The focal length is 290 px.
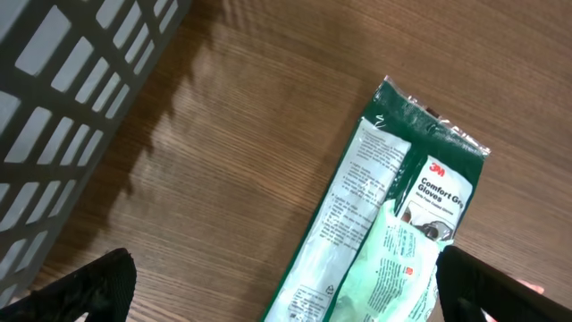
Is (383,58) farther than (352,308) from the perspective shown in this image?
Yes

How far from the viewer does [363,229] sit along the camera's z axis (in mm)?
255

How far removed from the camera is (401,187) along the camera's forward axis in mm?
265

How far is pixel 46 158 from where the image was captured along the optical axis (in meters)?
0.151

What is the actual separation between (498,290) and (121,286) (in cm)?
10.3

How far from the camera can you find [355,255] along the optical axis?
252mm

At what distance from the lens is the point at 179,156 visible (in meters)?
0.252

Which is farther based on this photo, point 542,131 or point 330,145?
point 542,131

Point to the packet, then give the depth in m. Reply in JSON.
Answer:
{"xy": [392, 206], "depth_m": 0.262}

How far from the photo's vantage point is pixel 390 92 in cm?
27.5

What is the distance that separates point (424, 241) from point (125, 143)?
27.8 centimetres

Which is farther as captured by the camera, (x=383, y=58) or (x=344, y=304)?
(x=383, y=58)

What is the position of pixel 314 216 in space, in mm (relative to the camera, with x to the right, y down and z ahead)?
(24, 47, 256)

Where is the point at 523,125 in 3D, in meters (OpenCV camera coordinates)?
(0.253, -0.039, 0.308)

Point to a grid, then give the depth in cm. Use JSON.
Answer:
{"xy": [62, 106], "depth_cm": 14.2}

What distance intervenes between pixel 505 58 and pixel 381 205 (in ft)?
0.727

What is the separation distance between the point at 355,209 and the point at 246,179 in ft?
0.328

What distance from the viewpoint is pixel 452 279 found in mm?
84

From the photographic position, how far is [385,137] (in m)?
0.270
